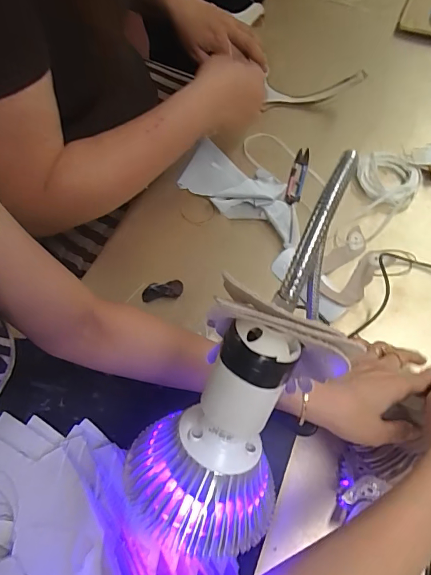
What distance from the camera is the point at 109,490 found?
340 mm

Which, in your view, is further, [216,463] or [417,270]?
[417,270]

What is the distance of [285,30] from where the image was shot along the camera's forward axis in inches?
28.06

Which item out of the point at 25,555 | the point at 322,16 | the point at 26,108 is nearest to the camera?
the point at 25,555

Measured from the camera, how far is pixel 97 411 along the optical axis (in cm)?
42.4

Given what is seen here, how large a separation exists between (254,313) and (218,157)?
0.446m

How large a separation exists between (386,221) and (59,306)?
1.355 feet

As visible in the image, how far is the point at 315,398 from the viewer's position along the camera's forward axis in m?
0.345

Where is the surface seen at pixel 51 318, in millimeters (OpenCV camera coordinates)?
(-138, 26, 350)

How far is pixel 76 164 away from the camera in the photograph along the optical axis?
0.446 m

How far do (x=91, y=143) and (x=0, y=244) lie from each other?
0.664 feet

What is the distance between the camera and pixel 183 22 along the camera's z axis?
63.3cm

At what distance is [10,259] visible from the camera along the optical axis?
297 mm

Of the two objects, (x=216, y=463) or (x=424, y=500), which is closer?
(x=216, y=463)

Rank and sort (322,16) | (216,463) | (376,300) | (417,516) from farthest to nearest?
(322,16)
(376,300)
(417,516)
(216,463)

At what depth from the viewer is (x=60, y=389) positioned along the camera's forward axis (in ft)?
1.439

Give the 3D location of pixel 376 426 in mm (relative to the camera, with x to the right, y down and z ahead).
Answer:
(136, 117, 350)

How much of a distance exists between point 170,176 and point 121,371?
292mm

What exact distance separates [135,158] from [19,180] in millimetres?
119

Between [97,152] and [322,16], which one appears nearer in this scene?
[97,152]

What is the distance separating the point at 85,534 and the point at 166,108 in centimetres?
40.5

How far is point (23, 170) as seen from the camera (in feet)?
1.356

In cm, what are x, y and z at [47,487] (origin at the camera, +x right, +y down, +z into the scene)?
(-14.9, 17.7, 36.8)
